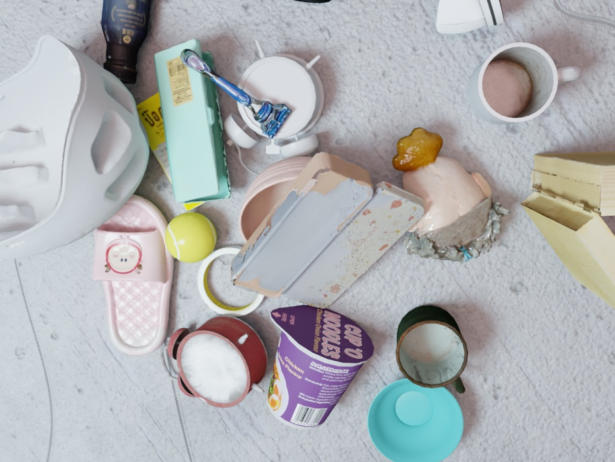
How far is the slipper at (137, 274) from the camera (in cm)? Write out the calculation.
Edges: (133, 195), (132, 355)
True size across the view: about 21.2 cm
Apparent size = sqrt((133 - 132)^2 + (355 - 195)^2) = 160 px
Focal length: about 610 px
Depth = focal length * true size / apparent size = 610 * 21.2 / 160 = 80.8 cm
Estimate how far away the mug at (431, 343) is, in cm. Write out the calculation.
Edges: (431, 304), (431, 387)
True size across the view: about 10.3 cm
Apparent size = 387 - 304 = 83 px
Depth = focal length * true size / apparent size = 610 * 10.3 / 83 = 75.7 cm
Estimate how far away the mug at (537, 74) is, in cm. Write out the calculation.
Edges: (480, 118), (547, 53)
True size across the view: about 10.6 cm
Apparent size = sqrt((547 - 480)^2 + (118 - 53)^2) = 93 px
Depth = focal length * true size / apparent size = 610 * 10.6 / 93 = 69.5 cm
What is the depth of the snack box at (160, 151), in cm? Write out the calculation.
Edges: (145, 99), (191, 210)
True size across the view: about 15.5 cm
Apparent size = sqrt((191 - 145)^2 + (210 - 99)^2) = 120 px
Depth = focal length * true size / apparent size = 610 * 15.5 / 120 = 78.8 cm
